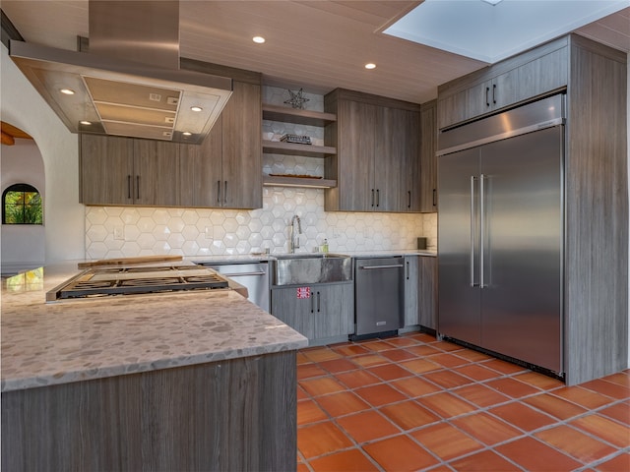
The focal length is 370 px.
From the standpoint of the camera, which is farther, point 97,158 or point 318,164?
point 318,164

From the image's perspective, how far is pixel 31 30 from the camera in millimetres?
2703

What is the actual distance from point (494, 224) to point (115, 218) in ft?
10.9

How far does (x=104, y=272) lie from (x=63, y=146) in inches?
66.5

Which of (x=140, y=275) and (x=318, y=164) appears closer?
(x=140, y=275)

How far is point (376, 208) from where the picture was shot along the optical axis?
13.7ft

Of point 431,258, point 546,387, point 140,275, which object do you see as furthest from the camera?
point 431,258

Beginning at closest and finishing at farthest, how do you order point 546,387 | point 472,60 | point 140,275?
point 140,275 < point 546,387 < point 472,60

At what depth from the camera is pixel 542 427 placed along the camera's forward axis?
6.99ft

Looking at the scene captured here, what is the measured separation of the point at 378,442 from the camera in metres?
2.00

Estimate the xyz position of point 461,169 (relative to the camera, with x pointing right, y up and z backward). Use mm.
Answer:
(1397, 635, -3545)

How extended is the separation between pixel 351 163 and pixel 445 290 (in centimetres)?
164

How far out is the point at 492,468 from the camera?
1.77 meters

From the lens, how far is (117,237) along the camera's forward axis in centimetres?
330

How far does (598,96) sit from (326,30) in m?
2.14

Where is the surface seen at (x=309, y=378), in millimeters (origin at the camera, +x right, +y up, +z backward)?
(-42, -1096, -2859)

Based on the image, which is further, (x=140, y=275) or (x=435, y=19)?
(x=435, y=19)

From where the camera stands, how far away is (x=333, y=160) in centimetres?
406

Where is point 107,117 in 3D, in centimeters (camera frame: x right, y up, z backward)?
(-107, 61, -192)

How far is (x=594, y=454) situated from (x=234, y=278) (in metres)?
2.59

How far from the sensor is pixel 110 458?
765mm

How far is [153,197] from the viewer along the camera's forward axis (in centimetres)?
317

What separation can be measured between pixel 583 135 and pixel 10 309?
350 cm
